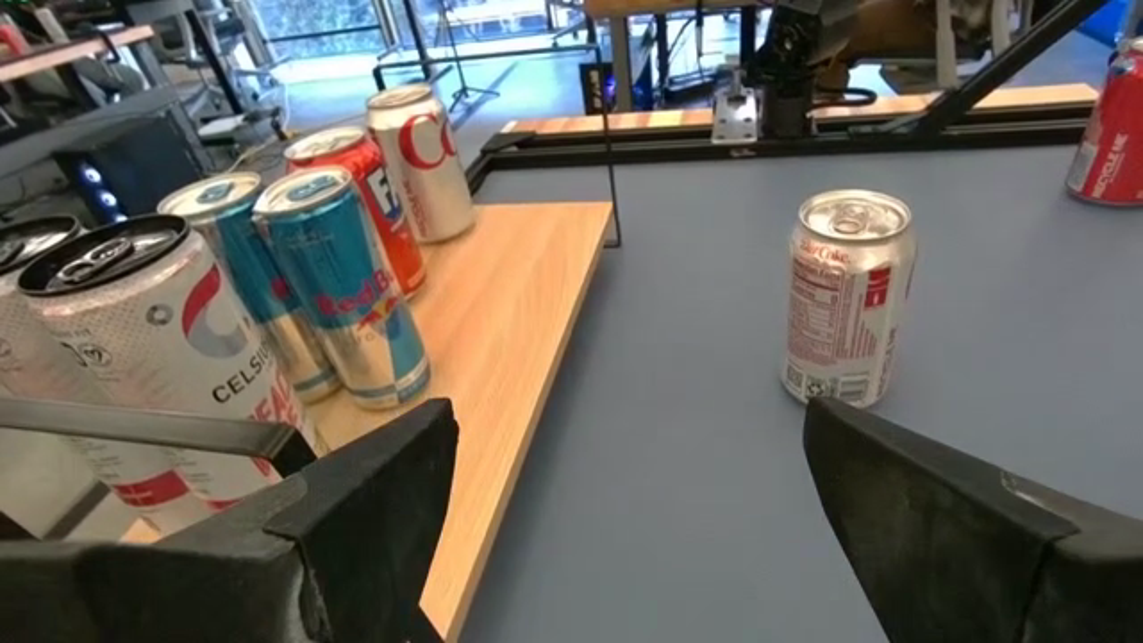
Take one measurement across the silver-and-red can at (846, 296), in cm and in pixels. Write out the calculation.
Real span: about 5.9 cm
Edge pixels: (791, 292), (904, 302)
Span in the image = sqrt((904 - 791)^2 + (302 - 292)^2) = 113 px
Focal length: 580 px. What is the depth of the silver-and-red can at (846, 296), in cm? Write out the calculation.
Depth = focal length * real span / span in the image = 580 * 5.9 / 113 = 30.3 cm
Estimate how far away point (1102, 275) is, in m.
0.460
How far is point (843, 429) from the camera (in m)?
0.092
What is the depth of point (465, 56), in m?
3.750
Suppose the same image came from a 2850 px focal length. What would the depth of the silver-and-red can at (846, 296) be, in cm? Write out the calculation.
Depth = focal length * real span / span in the image = 2850 * 5.9 / 113 = 148.8 cm
